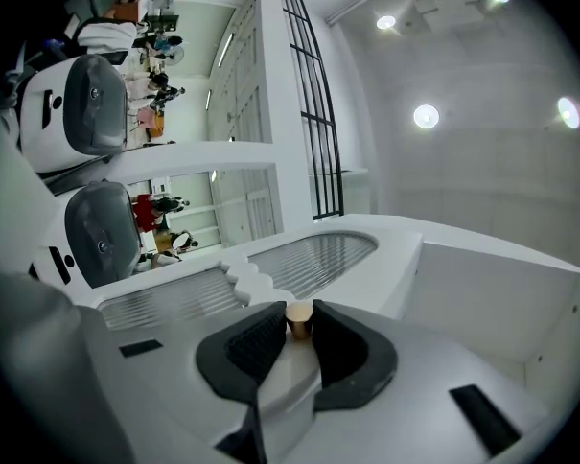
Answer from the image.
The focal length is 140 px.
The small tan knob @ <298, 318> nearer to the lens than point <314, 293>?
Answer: yes
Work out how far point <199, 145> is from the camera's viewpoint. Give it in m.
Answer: Around 1.030 metres.
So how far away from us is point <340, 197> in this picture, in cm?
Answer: 238.3 centimetres.
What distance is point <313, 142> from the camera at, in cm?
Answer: The camera is 198.9 centimetres from point <313, 142>.
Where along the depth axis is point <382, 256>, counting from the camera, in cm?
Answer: About 18.8 centimetres.
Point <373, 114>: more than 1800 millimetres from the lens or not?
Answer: yes
